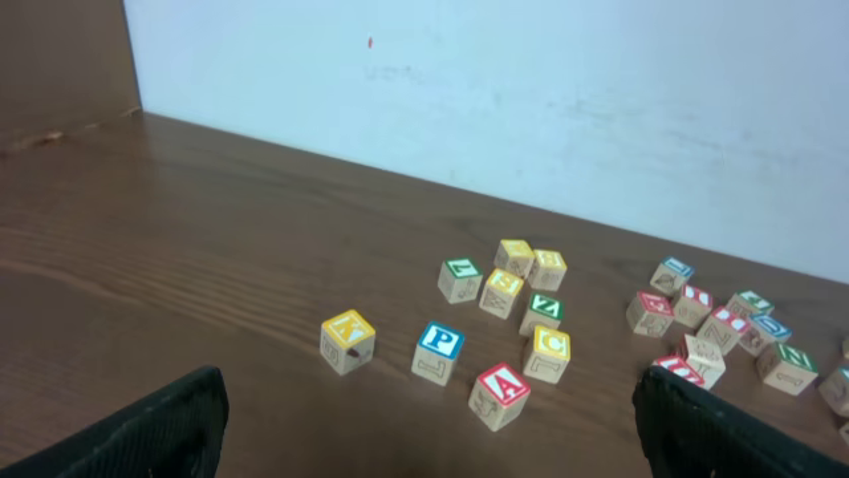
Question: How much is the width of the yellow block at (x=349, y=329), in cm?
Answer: Just about 2.7 centimeters.

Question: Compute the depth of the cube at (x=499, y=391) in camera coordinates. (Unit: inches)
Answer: 11.8 inches from the camera.

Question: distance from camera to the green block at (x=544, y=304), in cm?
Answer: About 38.6 centimeters from the camera.

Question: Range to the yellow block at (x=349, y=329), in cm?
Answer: Close to 32.1 centimeters.

